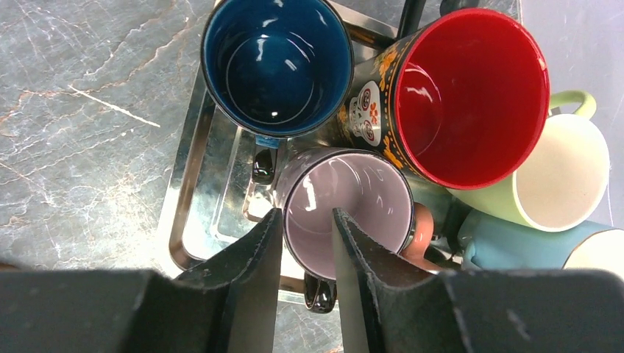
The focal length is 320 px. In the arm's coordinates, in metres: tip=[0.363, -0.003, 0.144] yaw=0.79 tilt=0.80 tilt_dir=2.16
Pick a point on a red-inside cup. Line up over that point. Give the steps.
Red-inside cup: pixel (473, 91)
Where the gripper would land: (294, 198)
Offset right in the image ≈ 0.145 m
Offset up in the image ≈ 0.071 m
Image right, in the arm's axes = (cos(yaw), sin(yaw)) = (cos(0.79), sin(0.79)) = (0.704, 0.710)
Image up, in the arm's axes = (-sin(yaw), cos(yaw)) = (-0.710, 0.704)
Move = offset right * image right + offset up * image up = 0.145 * (0.704, 0.710) + 0.071 * (-0.710, 0.704) = (0.052, 0.153) m
Target = tip + move = (0.363, -0.003) + (0.052, 0.153) = (0.415, 0.150) m
Length of the move = sqrt(0.052^2 + 0.153^2) = 0.162 m
Lined up before the move (within 0.02 m)? 0.162 >= 0.02, so no
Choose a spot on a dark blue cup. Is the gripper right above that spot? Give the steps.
Dark blue cup: pixel (276, 42)
Where the gripper would land: (294, 198)
Offset right in the image ≈ -0.002 m
Offset up in the image ≈ 0.113 m
Image right, in the arm's axes = (cos(yaw), sin(yaw)) = (cos(0.79), sin(0.79)) = (0.704, 0.710)
Image up, in the arm's axes = (-sin(yaw), cos(yaw)) = (-0.710, 0.704)
Move = offset right * image right + offset up * image up = -0.002 * (0.704, 0.710) + 0.113 * (-0.710, 0.704) = (-0.082, 0.078) m
Target = tip + move = (0.363, -0.003) + (-0.082, 0.078) = (0.281, 0.075) m
Length of the move = sqrt((-0.082)^2 + 0.078^2) = 0.113 m
Lined up (within 0.02 m)? 0.113 >= 0.02, so no
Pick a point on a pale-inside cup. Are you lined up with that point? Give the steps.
Pale-inside cup: pixel (562, 176)
Where the gripper would land: (294, 198)
Offset right in the image ≈ 0.210 m
Offset up in the image ≈ 0.007 m
Image right, in the arm's axes = (cos(yaw), sin(yaw)) = (cos(0.79), sin(0.79)) = (0.704, 0.710)
Image up, in the arm's axes = (-sin(yaw), cos(yaw)) = (-0.710, 0.704)
Move = offset right * image right + offset up * image up = 0.210 * (0.704, 0.710) + 0.007 * (-0.710, 0.704) = (0.143, 0.154) m
Target = tip + move = (0.363, -0.003) + (0.143, 0.154) = (0.506, 0.151) m
Length of the move = sqrt(0.143^2 + 0.154^2) = 0.210 m
Lined up (within 0.02 m)? 0.210 >= 0.02, so no
